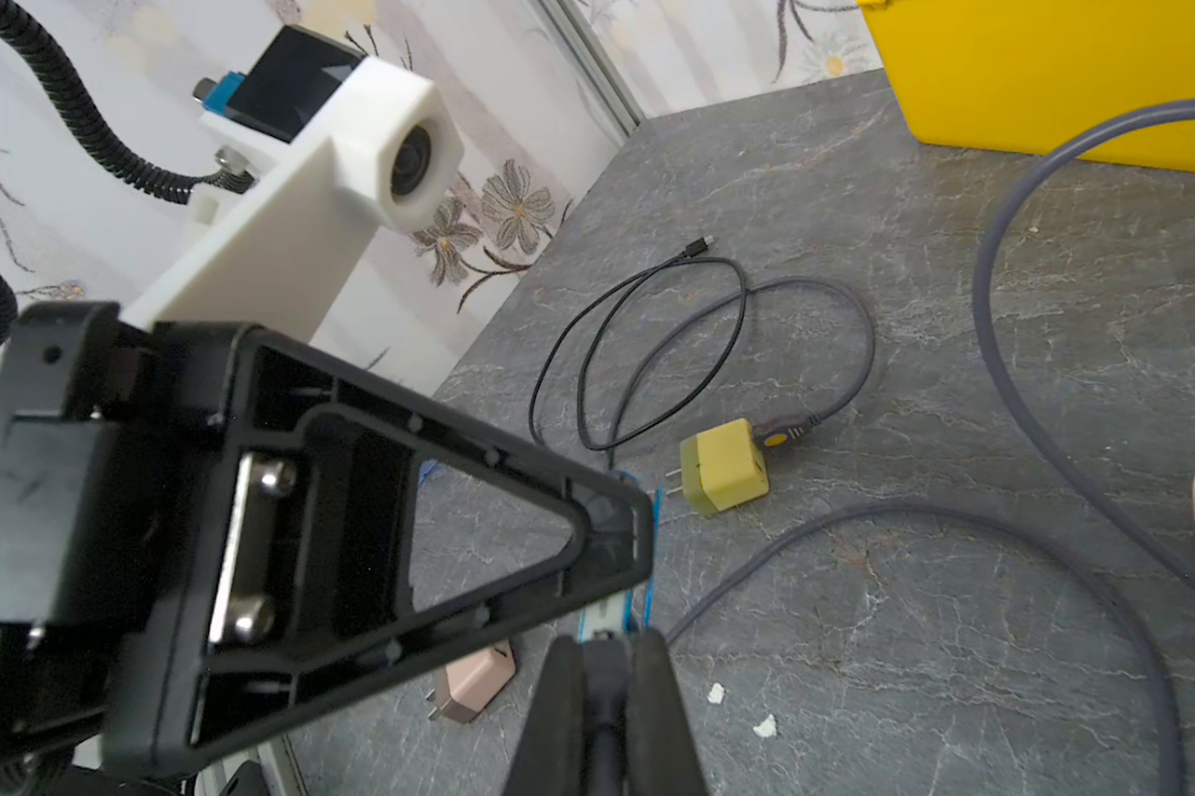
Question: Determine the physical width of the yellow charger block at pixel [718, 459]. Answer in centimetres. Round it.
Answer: about 5 centimetres

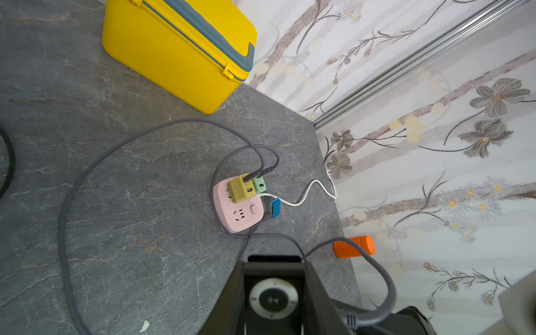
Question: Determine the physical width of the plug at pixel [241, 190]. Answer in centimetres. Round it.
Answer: about 5 centimetres

